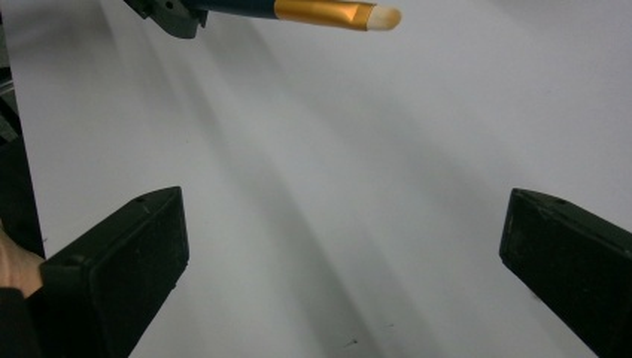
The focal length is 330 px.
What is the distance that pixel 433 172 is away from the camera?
16.2cm

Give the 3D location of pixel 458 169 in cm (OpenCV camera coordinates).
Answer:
(7.1, -0.5, 16.1)

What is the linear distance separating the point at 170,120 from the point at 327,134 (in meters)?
0.094

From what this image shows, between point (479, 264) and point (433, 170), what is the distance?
4.8cm

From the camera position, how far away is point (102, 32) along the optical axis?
228 millimetres

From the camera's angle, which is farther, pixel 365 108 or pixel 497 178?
pixel 365 108

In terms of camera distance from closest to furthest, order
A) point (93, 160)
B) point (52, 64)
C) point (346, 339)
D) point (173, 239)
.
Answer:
point (173, 239)
point (346, 339)
point (93, 160)
point (52, 64)

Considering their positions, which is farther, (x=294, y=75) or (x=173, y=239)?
(x=294, y=75)

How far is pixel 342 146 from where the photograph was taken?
173 mm

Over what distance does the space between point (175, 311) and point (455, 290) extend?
4.99 inches

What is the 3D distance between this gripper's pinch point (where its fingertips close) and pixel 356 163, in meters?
0.059

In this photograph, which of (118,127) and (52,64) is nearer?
(118,127)

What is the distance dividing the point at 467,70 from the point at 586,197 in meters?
0.087

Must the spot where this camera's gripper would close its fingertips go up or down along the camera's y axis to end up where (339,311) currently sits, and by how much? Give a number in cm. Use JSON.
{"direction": "down", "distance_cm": 5.2}

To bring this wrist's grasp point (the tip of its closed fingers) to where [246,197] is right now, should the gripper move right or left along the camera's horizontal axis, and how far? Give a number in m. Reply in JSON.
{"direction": "left", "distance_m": 0.044}

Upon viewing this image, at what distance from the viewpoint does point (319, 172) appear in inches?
6.64

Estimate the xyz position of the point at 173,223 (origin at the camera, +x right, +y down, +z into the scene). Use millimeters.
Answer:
(-34, 11, 78)

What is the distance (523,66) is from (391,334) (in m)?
0.160

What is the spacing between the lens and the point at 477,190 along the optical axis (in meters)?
0.156

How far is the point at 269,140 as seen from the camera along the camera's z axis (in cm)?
17.9

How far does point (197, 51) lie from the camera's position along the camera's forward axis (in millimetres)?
211

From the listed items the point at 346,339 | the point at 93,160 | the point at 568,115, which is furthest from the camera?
the point at 93,160

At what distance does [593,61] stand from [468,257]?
0.437 feet

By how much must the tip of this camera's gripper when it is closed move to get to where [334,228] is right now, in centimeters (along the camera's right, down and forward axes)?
(0.0, 1.8, 4.4)

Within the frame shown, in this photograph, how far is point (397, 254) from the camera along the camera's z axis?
0.149 metres

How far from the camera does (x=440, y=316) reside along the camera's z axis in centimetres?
13.7

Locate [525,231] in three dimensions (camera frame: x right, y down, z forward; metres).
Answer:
(0.053, 0.014, 0.082)
